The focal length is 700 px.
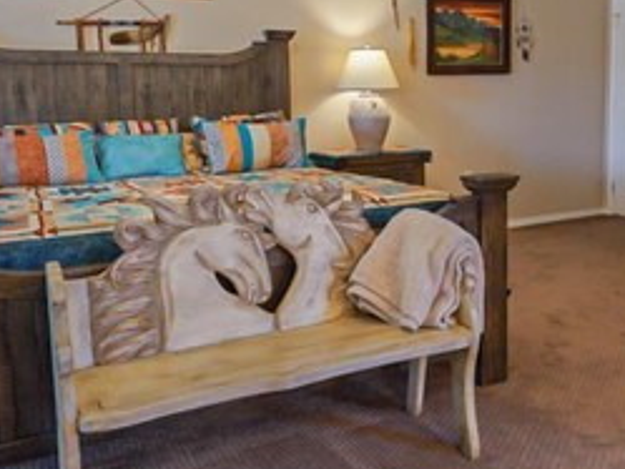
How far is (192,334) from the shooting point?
211cm

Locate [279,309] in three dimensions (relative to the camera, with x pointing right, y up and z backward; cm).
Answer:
(-9, -22, -223)

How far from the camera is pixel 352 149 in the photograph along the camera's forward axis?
4770 mm

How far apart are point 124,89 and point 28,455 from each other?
7.55ft

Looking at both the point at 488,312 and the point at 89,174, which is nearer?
the point at 488,312

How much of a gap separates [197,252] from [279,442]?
744 mm

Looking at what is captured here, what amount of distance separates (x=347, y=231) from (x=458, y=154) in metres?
3.05

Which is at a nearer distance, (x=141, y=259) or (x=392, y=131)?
(x=141, y=259)

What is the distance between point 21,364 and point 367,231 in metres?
1.12

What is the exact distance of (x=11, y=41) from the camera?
383 centimetres

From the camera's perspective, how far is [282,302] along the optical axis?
226 cm

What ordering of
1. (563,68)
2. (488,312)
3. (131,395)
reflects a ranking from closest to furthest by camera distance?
1. (131,395)
2. (488,312)
3. (563,68)

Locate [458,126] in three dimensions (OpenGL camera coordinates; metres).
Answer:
(1.12, 0.84, -5.19)

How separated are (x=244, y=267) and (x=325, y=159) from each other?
85.0 inches

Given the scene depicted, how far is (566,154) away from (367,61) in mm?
2253

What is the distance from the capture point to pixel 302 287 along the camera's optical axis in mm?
2253

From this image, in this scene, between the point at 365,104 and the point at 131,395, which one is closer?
the point at 131,395

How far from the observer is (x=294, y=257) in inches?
89.8

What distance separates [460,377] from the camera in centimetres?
222

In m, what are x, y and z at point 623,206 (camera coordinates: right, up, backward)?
(2.70, 0.25, -5.82)

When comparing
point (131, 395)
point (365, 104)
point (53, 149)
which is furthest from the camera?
point (365, 104)

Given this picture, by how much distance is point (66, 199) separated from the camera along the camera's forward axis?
9.39ft

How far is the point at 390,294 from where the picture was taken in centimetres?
219
